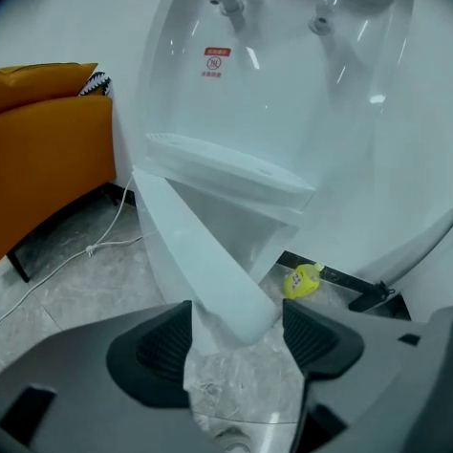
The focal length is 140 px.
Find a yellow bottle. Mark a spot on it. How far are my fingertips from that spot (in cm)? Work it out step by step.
Where the fingertips would meet: at (245, 296), depth ≈ 11.0 cm
Yellow bottle: at (301, 281), depth ≈ 48.5 cm
Forward = object depth - fingertip depth = 48.5 - 11.0 = 37.5 cm
Right of the fingertips ≈ 23.3 cm
Down from the fingertips ≈ 13.4 cm
Total distance = √(forward² + right² + down²) = √(37.5² + 23.3² + 13.4²) = 46.1 cm
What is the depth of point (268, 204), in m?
0.18
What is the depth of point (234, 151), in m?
0.18
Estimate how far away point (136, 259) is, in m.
0.48
